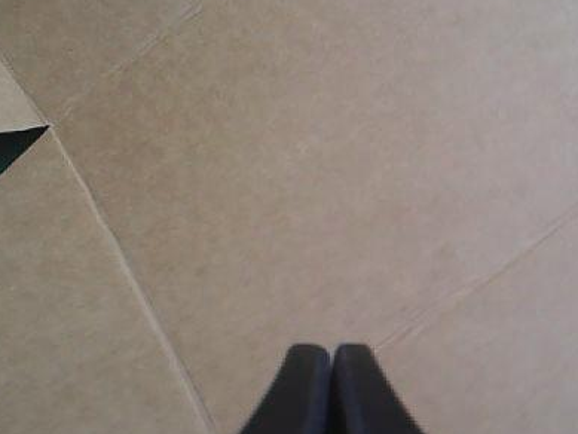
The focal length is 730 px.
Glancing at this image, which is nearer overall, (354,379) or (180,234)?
(354,379)

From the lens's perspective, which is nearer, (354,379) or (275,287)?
(354,379)

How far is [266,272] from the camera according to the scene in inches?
12.22

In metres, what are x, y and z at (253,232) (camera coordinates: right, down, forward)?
(-0.015, 0.007, 0.319)

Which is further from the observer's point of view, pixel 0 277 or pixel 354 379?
pixel 0 277

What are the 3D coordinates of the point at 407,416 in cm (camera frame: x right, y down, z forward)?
(1.5, 2.6, 9.5)

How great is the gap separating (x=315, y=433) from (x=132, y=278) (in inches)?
9.77

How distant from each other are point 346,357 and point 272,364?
18.8 cm

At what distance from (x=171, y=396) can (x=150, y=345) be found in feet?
0.079

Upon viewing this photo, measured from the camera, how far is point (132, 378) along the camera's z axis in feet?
1.008

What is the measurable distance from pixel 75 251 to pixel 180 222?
51 millimetres

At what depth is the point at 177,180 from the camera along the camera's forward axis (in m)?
0.340

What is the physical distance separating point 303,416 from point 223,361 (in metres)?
0.213

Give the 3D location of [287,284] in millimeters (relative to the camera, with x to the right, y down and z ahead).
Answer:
(-1, 28, 306)

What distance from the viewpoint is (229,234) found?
32.2 cm

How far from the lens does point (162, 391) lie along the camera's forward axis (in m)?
0.303

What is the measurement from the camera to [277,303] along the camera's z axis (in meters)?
0.304

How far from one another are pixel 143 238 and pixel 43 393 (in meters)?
0.076

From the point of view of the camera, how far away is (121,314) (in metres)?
0.322

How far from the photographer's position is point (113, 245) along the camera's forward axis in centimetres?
33.7

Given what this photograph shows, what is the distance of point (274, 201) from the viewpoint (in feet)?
1.054
